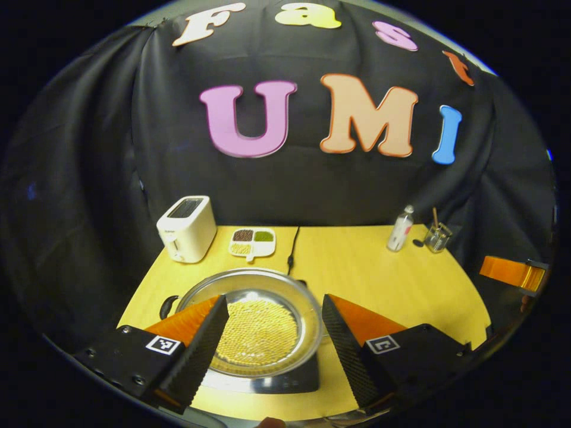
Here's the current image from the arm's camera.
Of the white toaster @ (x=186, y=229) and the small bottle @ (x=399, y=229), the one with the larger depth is the small bottle.
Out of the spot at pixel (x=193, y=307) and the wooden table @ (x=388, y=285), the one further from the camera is the wooden table @ (x=388, y=285).
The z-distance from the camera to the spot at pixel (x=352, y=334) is 0.077 m.
